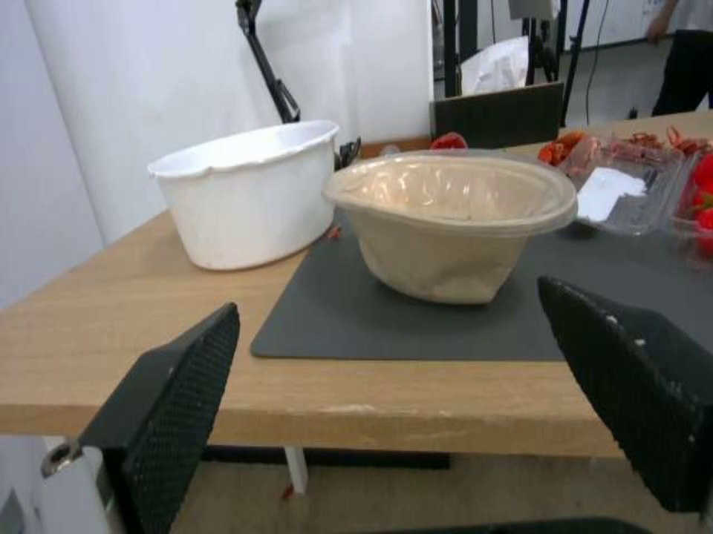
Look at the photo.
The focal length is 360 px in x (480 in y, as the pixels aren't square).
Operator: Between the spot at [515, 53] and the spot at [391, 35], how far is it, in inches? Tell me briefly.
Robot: About 9 inches apart.
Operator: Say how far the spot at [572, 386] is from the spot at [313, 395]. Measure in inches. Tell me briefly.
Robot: Around 6 inches.
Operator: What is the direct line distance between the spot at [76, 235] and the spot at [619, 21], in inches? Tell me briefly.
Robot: About 108 inches.
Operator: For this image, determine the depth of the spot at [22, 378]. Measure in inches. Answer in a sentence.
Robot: It's roughly 12 inches from the lens.
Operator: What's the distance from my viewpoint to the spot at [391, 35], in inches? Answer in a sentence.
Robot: That's 28 inches.
